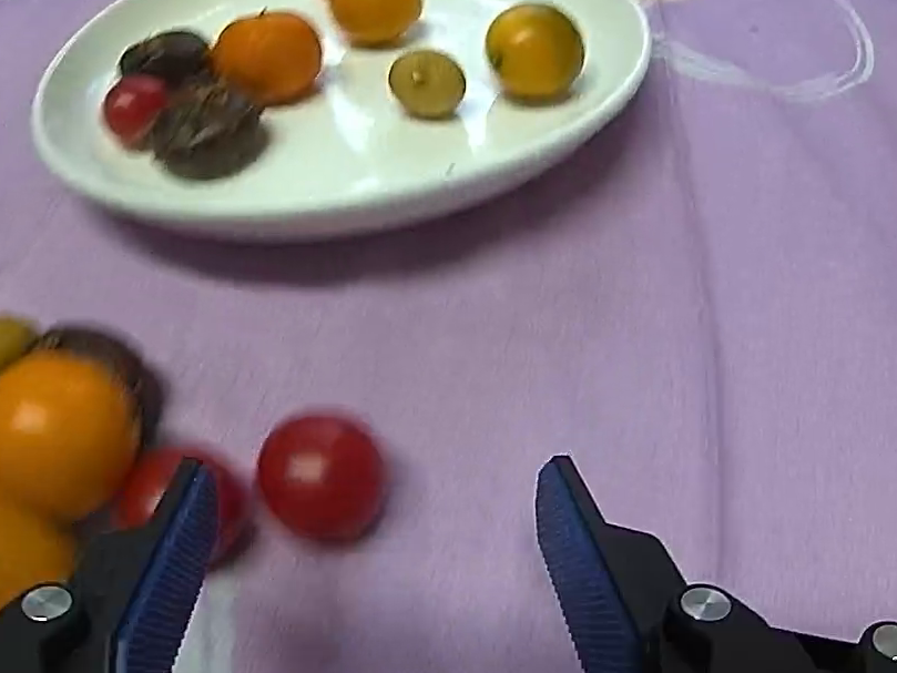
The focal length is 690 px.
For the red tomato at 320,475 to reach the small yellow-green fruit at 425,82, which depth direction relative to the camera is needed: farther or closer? Farther
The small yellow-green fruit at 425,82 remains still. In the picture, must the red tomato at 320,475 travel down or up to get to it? Up
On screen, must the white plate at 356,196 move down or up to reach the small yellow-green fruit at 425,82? Up
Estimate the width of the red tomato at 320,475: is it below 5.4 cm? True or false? True
